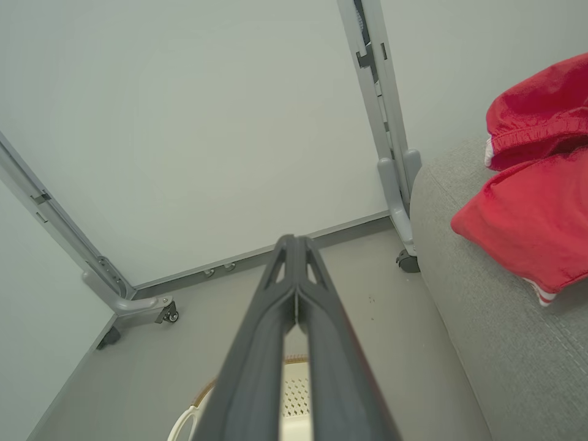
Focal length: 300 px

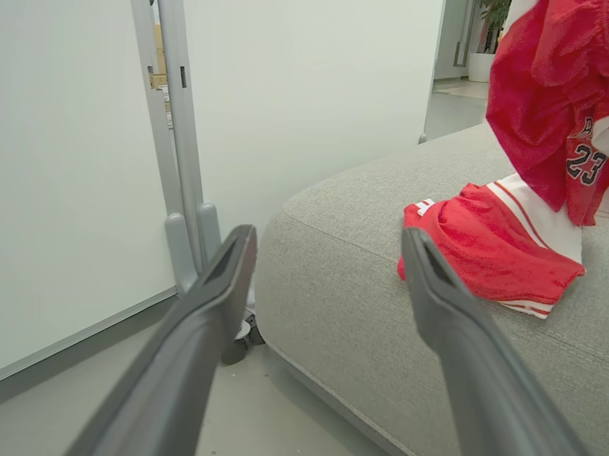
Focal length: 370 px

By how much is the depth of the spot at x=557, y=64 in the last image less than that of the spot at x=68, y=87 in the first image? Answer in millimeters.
487 mm
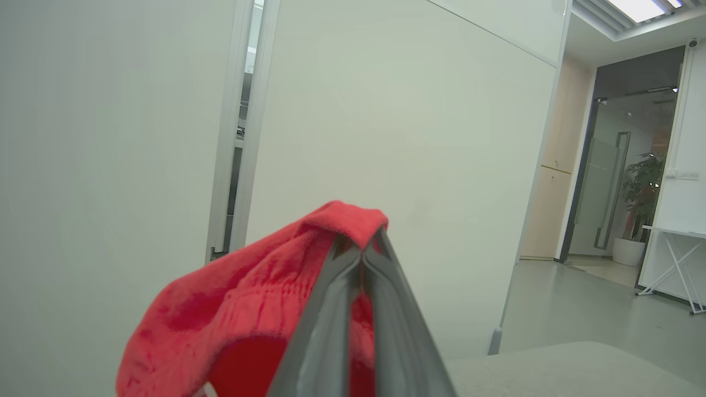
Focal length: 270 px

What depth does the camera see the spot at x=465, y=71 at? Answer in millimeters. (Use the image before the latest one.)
4854 mm
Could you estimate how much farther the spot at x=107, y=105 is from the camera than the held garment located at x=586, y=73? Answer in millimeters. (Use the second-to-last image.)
318 mm
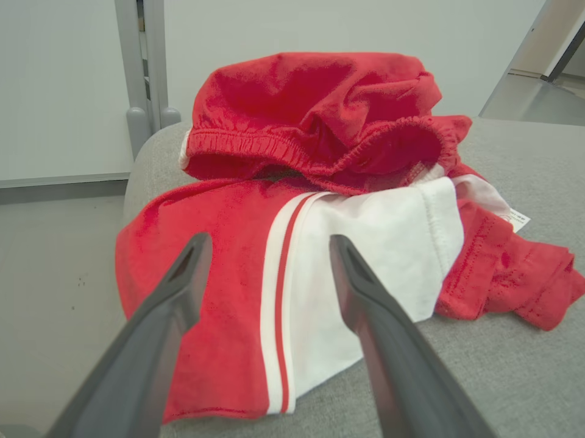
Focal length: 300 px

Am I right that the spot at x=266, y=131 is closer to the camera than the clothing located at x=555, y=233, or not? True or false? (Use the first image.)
false
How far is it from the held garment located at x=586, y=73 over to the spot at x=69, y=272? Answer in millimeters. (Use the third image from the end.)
714 mm
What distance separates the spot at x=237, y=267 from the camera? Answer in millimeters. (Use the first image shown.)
1073 mm
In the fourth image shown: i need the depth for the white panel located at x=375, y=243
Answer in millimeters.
158 mm
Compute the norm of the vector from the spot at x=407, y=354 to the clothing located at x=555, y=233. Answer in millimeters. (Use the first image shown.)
441 mm
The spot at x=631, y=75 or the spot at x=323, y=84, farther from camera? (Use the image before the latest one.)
the spot at x=631, y=75
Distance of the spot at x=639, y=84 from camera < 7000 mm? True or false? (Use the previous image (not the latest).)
true
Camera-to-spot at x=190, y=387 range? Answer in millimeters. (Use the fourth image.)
119 mm
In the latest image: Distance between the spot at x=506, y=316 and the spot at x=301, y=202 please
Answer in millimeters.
159 mm
